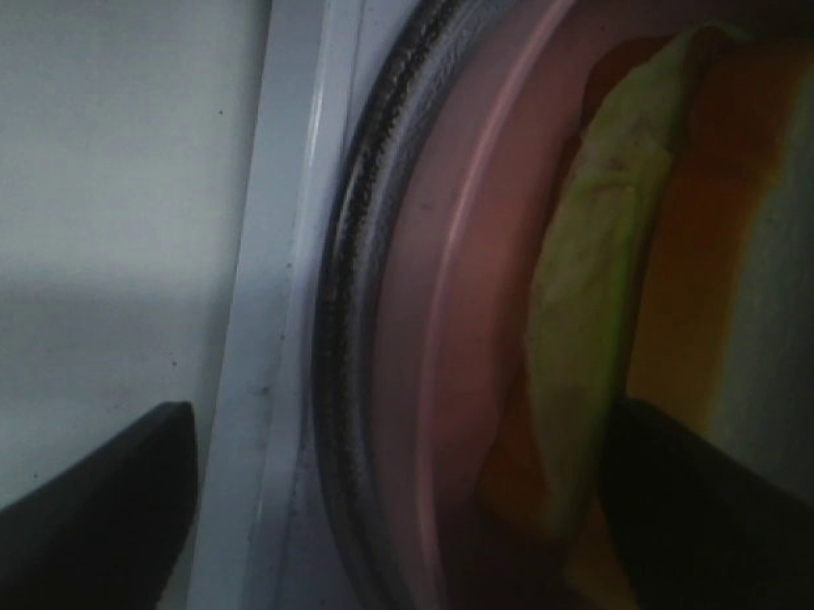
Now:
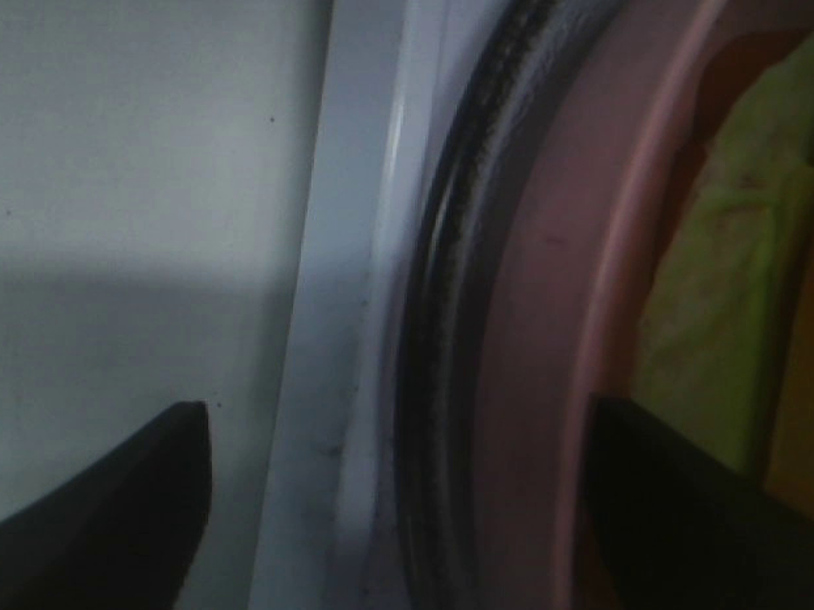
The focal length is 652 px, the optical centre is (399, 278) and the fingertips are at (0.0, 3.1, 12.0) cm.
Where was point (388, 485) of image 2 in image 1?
[310, 423]
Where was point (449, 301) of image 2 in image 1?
[359, 263]
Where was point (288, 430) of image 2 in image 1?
[229, 378]
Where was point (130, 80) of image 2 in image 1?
[94, 76]
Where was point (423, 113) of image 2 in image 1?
[339, 105]
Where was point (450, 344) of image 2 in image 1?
[361, 301]
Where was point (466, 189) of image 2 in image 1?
[374, 169]
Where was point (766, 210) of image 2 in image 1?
[628, 188]
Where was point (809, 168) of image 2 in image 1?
[665, 153]
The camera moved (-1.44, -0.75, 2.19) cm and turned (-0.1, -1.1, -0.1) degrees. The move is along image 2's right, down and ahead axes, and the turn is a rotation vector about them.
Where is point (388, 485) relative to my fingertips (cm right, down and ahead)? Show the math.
In image 1: (310, 423)
Lens distortion: small
Without the rotation = (310, 423) rotated by (0.1, 1.1, 0.1) degrees = (322, 421)
Disparity in x = 322 - 388 = -66 px
Pixels from centre = 322 - 399 = -77 px
Depth = (focal length · move right - pixels from centre · move ahead) / disparity = (652 · (-1.44) - (-77) · 2.19) / (-66) = (-938.88 - (-168.63)) / (-66) = -770.25 / (-66) = 11.7 cm
Right of the camera = (x - centre x) · depth / focal length = (388 - 399) · 11.7 / 652 = -0.2 cm
Down from the camera = (y - centre y) · depth / focal length = (485 - 278) · 11.7 / 652 = 3.7 cm
From the fingertips = (right, down, depth) - fingertips = (-0.2, 3.7, 11.7) - (0.0, 3.1, 12.0) = (-0.2, 0.6, -0.3) cm
Would the fingertips close on that exact spot? yes
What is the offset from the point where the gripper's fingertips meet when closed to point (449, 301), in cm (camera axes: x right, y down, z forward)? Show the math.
In image 1: (359, 263)
Lens distortion: small
Without the rotation = (359, 263) rotated by (0.1, 1.1, 0.1) degrees = (372, 262)
Disparity in x = 372 - 449 = -77 px
Pixels from centre = 372 - 399 = -27 px
Depth = (focal length · move right - pixels from centre · move ahead) / disparity = (652 · (-1.44) - (-27) · 2.19) / (-77) = (-938.88 - (-59.13)) / (-77) = -879.75 / (-77) = 11.4 cm
Right of the camera = (x - centre x) · depth / focal length = (449 - 399) · 11.4 / 652 = 0.9 cm
Down from the camera = (y - centre y) · depth / focal length = (301 - 278) · 11.4 / 652 = 0.4 cm
From the fingertips = (right, down, depth) - fingertips = (0.9, 0.4, 11.4) - (0.0, 3.1, 12.0) = (0.9, -2.7, -0.6) cm
Would the fingertips close on that exact spot? no
